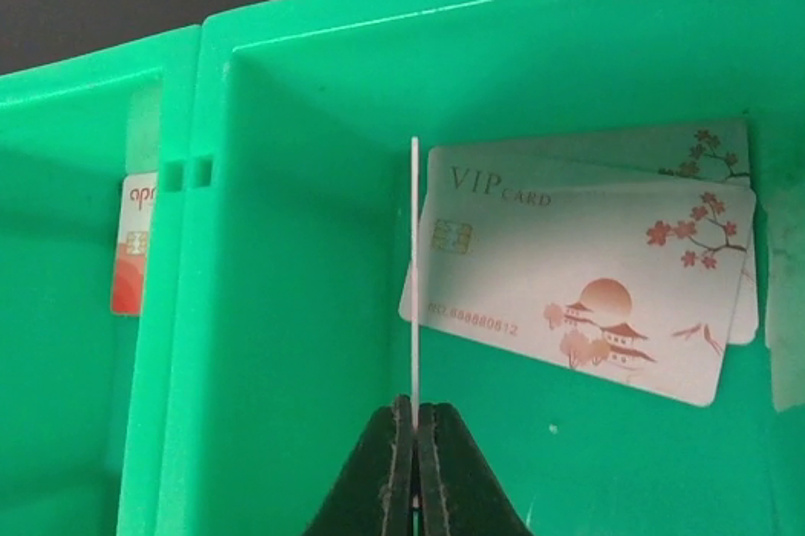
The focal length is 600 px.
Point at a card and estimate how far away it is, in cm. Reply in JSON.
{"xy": [559, 264], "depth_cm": 16.1}
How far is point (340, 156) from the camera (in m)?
0.158
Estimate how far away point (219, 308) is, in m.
0.119
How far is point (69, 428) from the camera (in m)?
0.214
